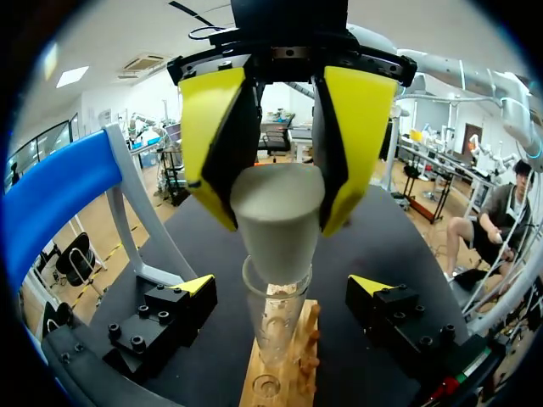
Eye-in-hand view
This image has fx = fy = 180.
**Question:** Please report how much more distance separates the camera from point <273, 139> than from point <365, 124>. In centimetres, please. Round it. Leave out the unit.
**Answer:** 262

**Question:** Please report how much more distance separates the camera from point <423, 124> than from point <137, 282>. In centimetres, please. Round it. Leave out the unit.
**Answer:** 363

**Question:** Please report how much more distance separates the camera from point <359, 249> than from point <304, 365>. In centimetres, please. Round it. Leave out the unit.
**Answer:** 19

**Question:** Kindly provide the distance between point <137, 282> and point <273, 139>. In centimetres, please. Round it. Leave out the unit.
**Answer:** 276

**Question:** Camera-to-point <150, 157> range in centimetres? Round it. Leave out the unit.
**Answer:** 372

